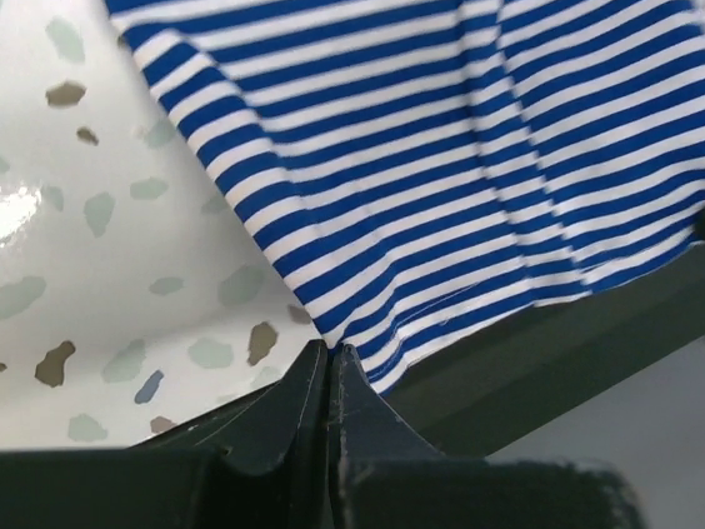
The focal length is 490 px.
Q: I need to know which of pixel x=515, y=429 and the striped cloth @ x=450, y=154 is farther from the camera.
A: Pixel x=515, y=429
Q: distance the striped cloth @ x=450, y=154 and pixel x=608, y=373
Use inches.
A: Roughly 7.9in
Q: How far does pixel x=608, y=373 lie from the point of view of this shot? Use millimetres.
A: Roughly 300mm
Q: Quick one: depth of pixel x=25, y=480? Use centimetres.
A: Roughly 3.2cm
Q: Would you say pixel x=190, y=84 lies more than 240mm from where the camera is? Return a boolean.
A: False
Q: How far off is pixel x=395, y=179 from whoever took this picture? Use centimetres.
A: Roughly 17.9cm
